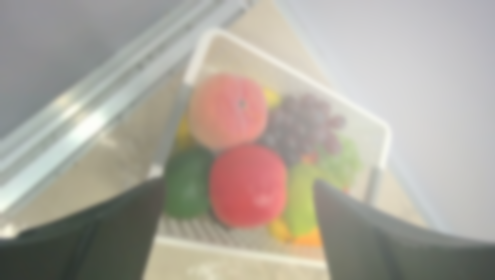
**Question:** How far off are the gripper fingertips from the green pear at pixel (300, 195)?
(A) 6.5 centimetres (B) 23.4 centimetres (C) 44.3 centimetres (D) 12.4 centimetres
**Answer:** (D) 12.4 centimetres

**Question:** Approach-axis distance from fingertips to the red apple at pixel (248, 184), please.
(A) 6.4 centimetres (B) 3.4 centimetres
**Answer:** (B) 3.4 centimetres

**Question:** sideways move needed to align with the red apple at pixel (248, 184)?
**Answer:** right by 0.5 centimetres

